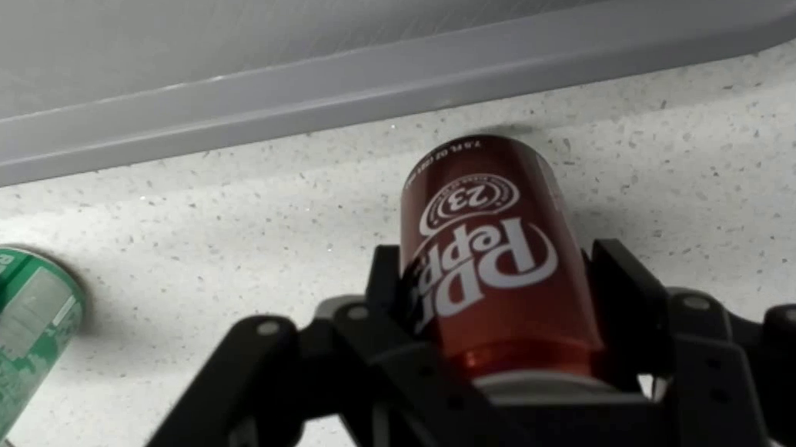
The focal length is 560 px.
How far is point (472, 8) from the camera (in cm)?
18.3
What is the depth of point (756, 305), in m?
0.26
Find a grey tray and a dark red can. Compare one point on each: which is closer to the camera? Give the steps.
Grey tray: pixel (184, 48), depth ≈ 19.5 cm
Dark red can: pixel (496, 268), depth ≈ 13.7 cm
Comparison: 13.7 < 19.5
Answer: dark red can
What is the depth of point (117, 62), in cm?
19.9
